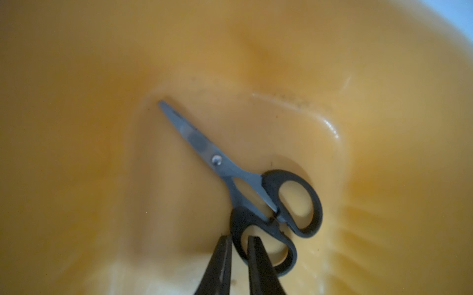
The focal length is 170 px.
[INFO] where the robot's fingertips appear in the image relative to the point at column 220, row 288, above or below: above
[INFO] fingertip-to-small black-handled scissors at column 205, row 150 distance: 5 cm
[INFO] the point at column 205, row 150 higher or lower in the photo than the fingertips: higher
